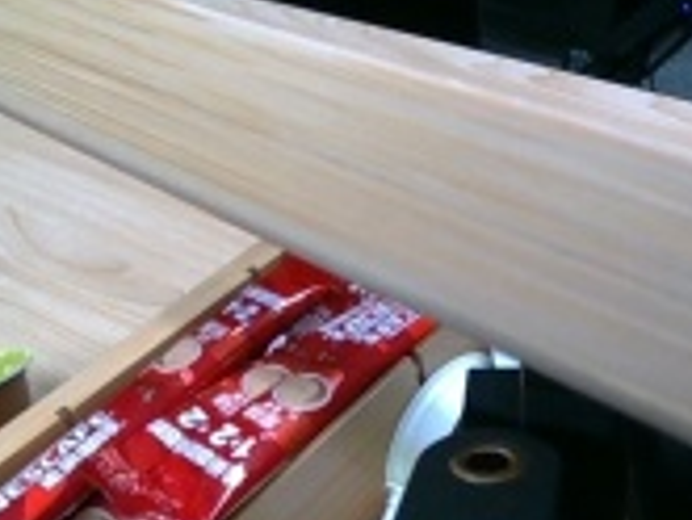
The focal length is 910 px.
viewer distance to point (375, 425) ... 25 cm.
distance camera to point (568, 6) ... 152 cm.
depth to point (136, 211) ... 48 cm.
nearer item, point (211, 471) vs point (90, 350) ... Point (211, 471).
camera-nearest of point (182, 228) and point (56, 463) ... Point (56, 463).
point (90, 350)–point (136, 211) distance ... 10 cm.
